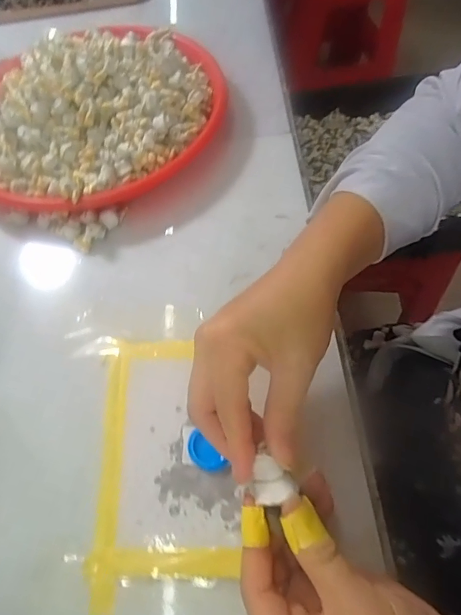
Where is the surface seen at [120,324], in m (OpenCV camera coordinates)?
(-0.092, 0.012, 0.343)

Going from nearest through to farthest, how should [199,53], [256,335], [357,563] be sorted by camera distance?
[256,335]
[357,563]
[199,53]

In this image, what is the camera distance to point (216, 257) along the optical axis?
37.5 cm

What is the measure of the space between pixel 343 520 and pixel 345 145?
2.048 ft

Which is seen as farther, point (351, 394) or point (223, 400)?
point (351, 394)

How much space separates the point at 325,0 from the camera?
1.327m

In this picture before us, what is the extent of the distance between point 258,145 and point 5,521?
1.302ft

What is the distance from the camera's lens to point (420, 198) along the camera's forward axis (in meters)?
0.298

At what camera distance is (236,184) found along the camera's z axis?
0.424 metres

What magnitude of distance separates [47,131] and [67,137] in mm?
24

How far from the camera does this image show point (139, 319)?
345 mm

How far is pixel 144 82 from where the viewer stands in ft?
1.351

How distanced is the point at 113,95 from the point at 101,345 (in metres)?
0.279

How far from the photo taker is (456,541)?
13.05 inches

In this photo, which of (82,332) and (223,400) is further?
(82,332)

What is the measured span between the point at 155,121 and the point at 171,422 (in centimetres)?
28.3

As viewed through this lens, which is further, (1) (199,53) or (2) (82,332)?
(1) (199,53)

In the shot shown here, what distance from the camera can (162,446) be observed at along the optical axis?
0.981 ft

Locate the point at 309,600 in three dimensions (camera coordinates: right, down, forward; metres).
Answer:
(0.036, 0.144, 0.235)

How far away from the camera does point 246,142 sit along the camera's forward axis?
44.6 centimetres

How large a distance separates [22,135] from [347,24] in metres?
1.585

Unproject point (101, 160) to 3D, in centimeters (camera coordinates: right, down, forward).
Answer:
(-12.4, -14.1, 38.5)

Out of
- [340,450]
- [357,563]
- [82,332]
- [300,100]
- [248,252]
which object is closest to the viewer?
[357,563]
